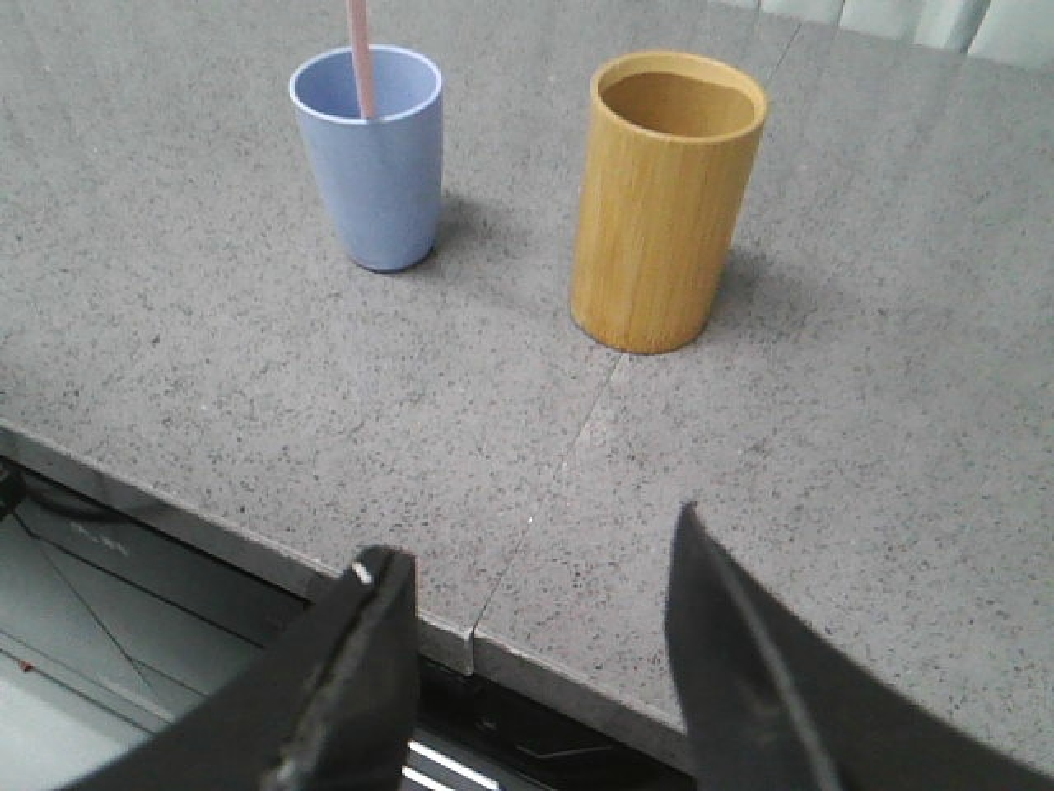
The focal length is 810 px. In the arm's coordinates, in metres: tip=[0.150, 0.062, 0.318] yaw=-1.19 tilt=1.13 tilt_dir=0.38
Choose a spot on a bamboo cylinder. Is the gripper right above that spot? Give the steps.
Bamboo cylinder: pixel (359, 56)
Going straight down, the gripper lands: below the image
Gap right in the image ~ -0.079 m
Gap up in the image ~ 0.314 m
Image right, in the arm's axes = (cos(yaw), sin(yaw)) = (cos(-1.19), sin(-1.19)) = (0.372, -0.928)
Image up, in the arm's axes = (-sin(yaw), cos(yaw)) = (0.928, 0.372)
Move = gap right * image right + gap up * image up = -0.079 * (0.372, -0.928) + 0.314 * (0.928, 0.372) = (0.262, 0.190) m
New position = tip + move = (0.150, 0.062) + (0.262, 0.190) = (0.412, 0.252) m
Length of the move = sqrt(0.262**2 + 0.190**2) = 0.324 m
Lined up (within 0.02 m)? 0.324 >= 0.02, so no
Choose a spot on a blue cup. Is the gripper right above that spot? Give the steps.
Blue cup: pixel (379, 190)
Going straight down, the gripper lands: below the image
Gap right in the image ~ -0.079 m
Gap up in the image ~ 0.311 m
Image right, in the arm's axes = (cos(yaw), sin(yaw)) = (cos(-1.19), sin(-1.19)) = (0.372, -0.928)
Image up, in the arm's axes = (-sin(yaw), cos(yaw)) = (0.928, 0.372)
Move = gap right * image right + gap up * image up = -0.079 * (0.372, -0.928) + 0.311 * (0.928, 0.372) = (0.259, 0.189) m
New position = tip + move = (0.150, 0.062) + (0.259, 0.189) = (0.409, 0.251) m
Length of the move = sqrt(0.259**2 + 0.189**2) = 0.321 m
Lined up (within 0.02 m)? 0.321 >= 0.02, so no
